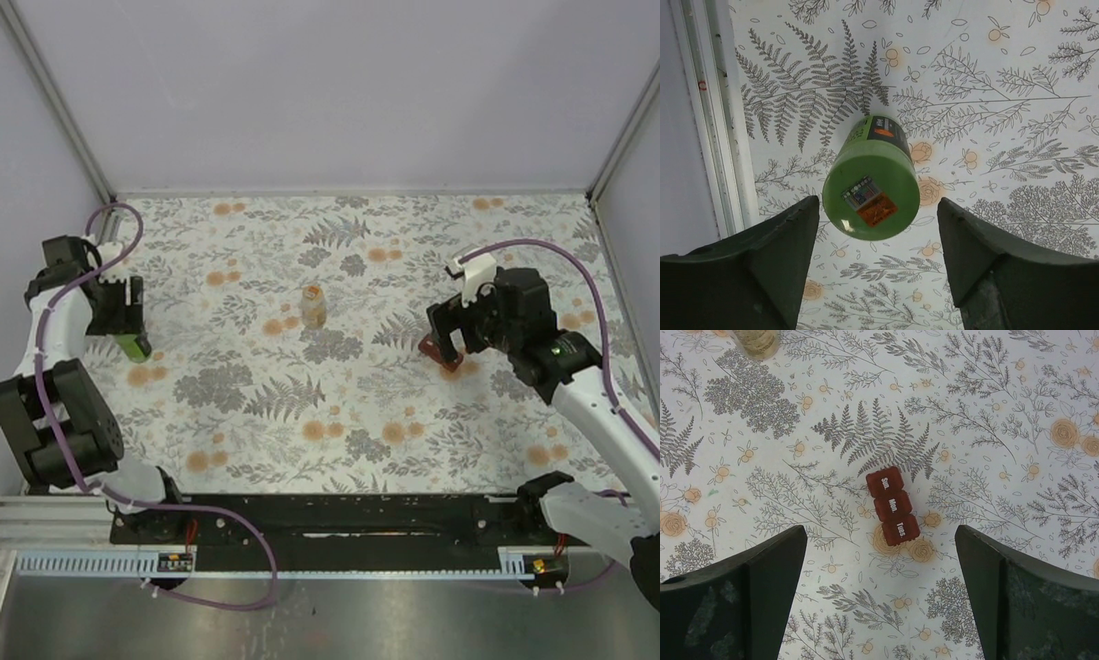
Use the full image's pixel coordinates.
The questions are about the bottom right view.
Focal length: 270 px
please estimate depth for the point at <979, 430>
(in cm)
34.1
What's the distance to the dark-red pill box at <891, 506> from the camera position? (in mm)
303
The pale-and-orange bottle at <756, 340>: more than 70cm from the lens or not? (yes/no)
no
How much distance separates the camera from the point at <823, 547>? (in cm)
31.7
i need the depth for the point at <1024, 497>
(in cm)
33.7
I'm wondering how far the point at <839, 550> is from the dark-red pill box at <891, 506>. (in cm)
8.1
